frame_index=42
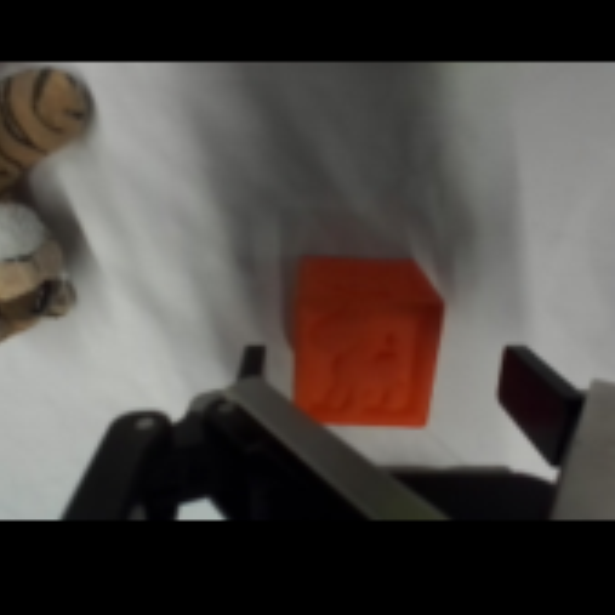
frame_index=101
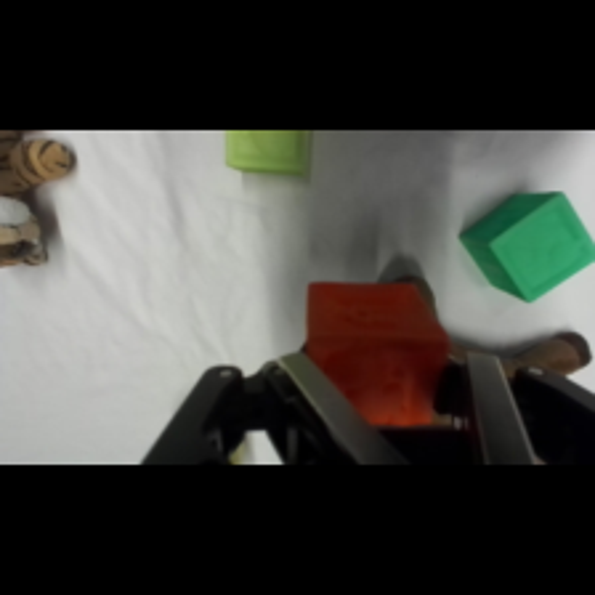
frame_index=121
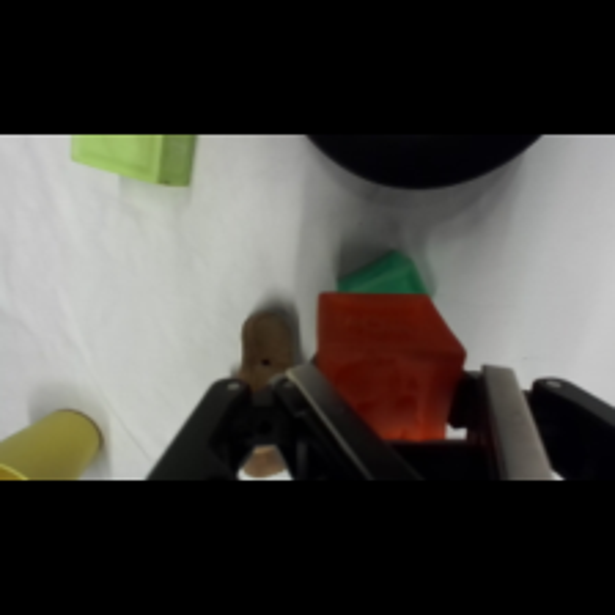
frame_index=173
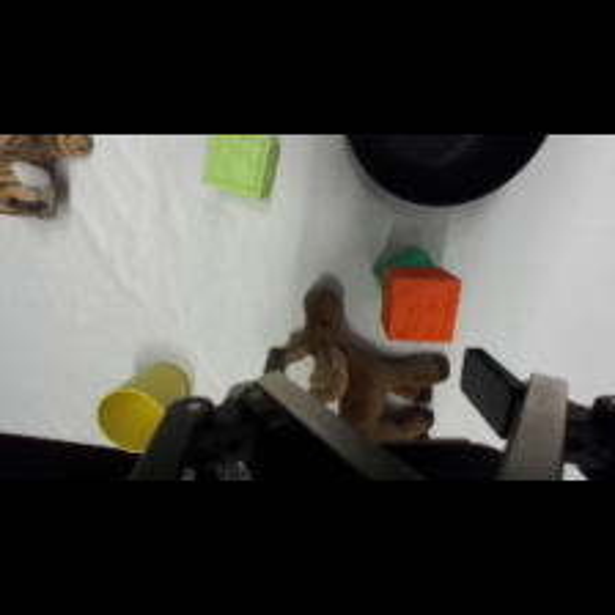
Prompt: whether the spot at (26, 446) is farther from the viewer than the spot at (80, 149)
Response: yes

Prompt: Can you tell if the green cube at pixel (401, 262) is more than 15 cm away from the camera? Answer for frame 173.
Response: yes

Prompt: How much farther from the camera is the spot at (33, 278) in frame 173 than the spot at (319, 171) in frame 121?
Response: 15.3 cm

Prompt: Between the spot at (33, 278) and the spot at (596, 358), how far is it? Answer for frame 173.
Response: ~67.5 cm

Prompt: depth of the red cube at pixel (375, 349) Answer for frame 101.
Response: ~12.1 cm

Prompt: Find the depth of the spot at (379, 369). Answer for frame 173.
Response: ~36.5 cm

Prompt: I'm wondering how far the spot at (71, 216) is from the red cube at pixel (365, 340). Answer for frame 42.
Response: ~14.5 cm

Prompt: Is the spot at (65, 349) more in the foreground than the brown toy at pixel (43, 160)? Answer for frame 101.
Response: no

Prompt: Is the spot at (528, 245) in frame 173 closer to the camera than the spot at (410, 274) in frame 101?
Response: no

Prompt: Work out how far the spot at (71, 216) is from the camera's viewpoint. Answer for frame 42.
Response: ~19.9 cm

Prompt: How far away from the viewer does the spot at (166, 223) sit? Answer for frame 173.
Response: ~37.0 cm

